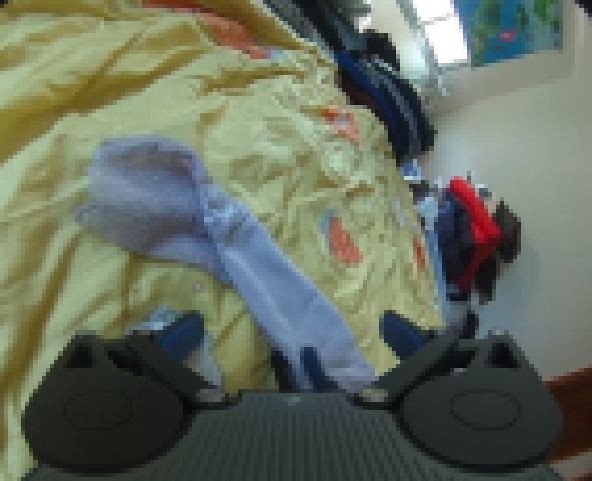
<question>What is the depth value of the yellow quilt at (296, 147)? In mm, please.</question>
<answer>240</answer>
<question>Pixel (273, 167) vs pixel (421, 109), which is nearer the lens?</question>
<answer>pixel (273, 167)</answer>
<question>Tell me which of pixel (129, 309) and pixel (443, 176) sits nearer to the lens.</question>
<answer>pixel (129, 309)</answer>
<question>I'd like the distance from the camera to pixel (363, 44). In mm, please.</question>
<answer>625</answer>
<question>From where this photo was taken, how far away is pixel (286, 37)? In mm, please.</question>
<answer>333</answer>
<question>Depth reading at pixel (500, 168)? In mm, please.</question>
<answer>1863</answer>
